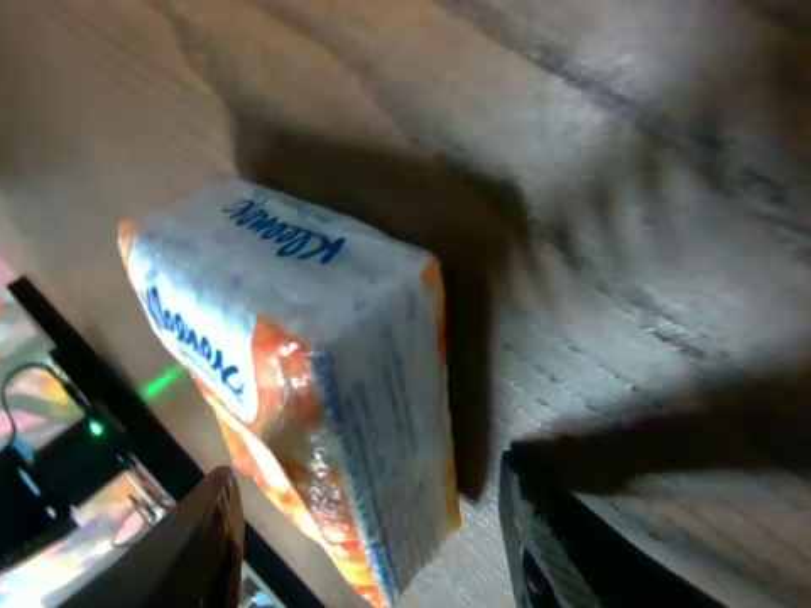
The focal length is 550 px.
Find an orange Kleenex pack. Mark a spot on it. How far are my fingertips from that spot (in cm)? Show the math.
Where the fingertips would meet: pixel (358, 502), depth ≈ 9.5 cm
Orange Kleenex pack: pixel (291, 301), depth ≈ 7.0 cm
Ahead = object depth - fingertip depth = 7.0 - 9.5 = -2.5 cm
Right of the fingertips ≈ -0.9 cm
Down from the fingertips ≈ -3.5 cm
Distance = √(ahead² + right² + down²) = √((-2.5)² + (-0.9)² + (-3.5)²) = 4.4 cm
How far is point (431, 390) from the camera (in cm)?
8.3
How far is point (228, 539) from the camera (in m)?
0.09
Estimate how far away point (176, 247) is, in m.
0.09
